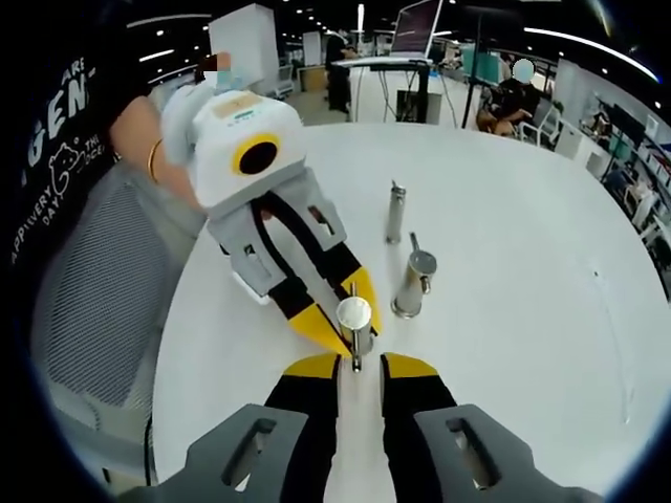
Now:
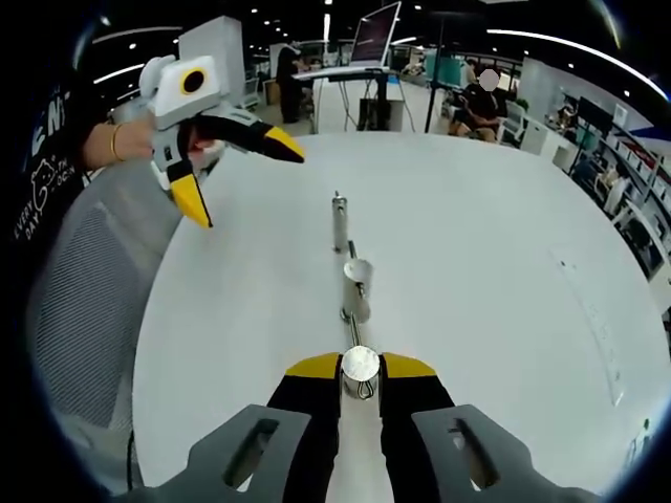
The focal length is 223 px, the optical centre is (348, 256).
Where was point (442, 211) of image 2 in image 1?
[489, 210]
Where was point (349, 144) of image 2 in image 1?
[394, 134]
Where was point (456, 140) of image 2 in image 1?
[498, 139]
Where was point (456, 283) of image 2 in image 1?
[501, 284]
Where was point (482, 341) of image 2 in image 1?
[521, 343]
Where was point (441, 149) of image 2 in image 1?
[485, 147]
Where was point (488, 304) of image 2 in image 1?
[528, 307]
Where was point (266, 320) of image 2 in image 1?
hidden
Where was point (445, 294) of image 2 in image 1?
[491, 294]
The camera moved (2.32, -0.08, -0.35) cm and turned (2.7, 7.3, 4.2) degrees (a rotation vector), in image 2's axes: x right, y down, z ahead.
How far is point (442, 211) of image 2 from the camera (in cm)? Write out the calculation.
Same point in image 1: (489, 210)
Lens distortion: too large to triangulate
Estimated depth ≈ 28.8 cm
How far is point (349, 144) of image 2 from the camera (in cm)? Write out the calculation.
Same point in image 1: (394, 134)
Lens distortion: too large to triangulate
Estimated depth ≈ 44.1 cm
